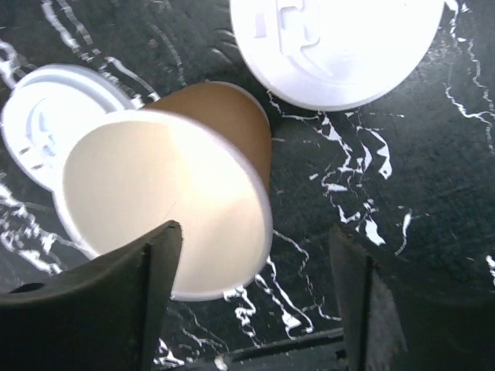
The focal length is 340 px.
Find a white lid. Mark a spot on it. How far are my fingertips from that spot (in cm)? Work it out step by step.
Where the fingertips would meet: at (253, 228), depth ≈ 14.9 cm
White lid: at (331, 50), depth ≈ 14.1 cm
Ahead = object depth - fingertip depth = 14.1 - 14.9 = -0.8 cm
Right of the fingertips ≈ 3.3 cm
Down from the fingertips ≈ -7.6 cm
Distance = √(ahead² + right² + down²) = √((-0.8)² + 3.3² + (-7.6)²) = 8.3 cm
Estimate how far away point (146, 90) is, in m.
0.201
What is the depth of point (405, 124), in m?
0.192
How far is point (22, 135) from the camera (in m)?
0.207
